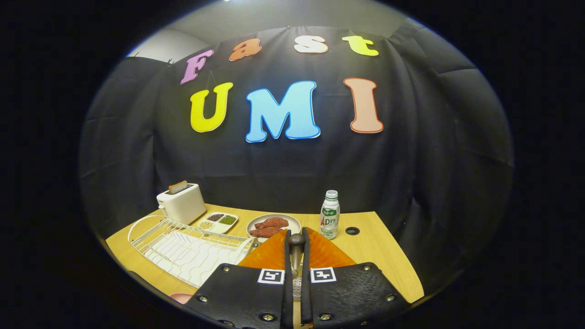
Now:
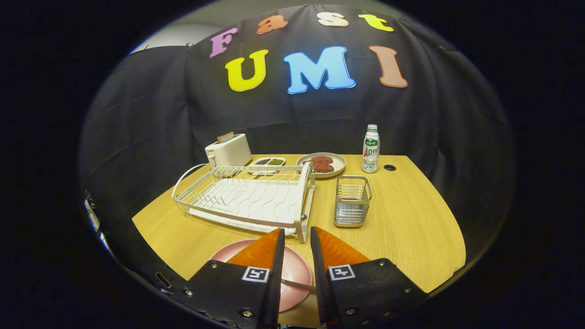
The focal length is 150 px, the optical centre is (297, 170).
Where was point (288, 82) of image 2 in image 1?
[248, 126]
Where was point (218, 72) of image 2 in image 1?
[183, 104]
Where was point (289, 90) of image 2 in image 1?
[248, 138]
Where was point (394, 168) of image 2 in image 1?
[357, 231]
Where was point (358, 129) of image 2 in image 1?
[320, 187]
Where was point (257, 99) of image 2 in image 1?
[216, 144]
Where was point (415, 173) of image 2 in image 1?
[381, 234]
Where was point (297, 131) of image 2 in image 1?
[252, 185]
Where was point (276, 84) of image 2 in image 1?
[235, 128]
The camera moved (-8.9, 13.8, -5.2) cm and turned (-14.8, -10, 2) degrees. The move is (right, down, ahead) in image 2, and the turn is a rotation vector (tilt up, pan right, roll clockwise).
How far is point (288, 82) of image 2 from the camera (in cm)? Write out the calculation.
Same point in image 1: (248, 126)
Lens distortion: too large to triangulate
Depth ≈ 64.2 cm
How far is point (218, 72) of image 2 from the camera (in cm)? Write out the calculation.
Same point in image 1: (183, 104)
Lens distortion: too large to triangulate
Depth ≈ 66.8 cm
